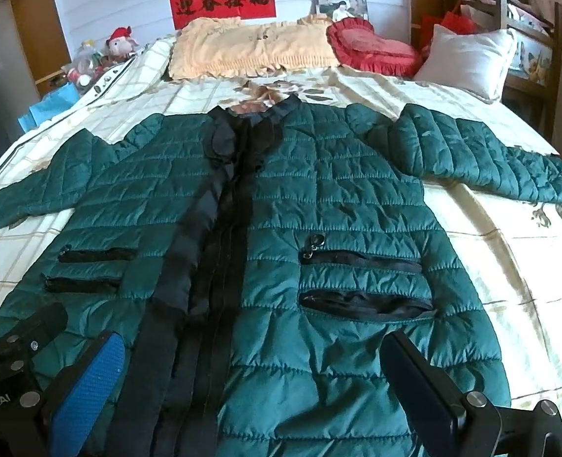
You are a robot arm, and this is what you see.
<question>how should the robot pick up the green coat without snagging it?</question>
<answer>grip a padded part of the fabric gently and keep the jaws clear of the zippers.</answer>
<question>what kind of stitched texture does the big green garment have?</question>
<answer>quilted</answer>
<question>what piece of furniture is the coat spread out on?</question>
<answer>bed</answer>
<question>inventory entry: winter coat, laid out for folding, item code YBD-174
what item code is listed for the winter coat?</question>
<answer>it's YBD-174</answer>
<question>Nearer to camera: pixel [360, 236], or pixel [201, 313]?</question>
<answer>Pixel [201, 313]</answer>
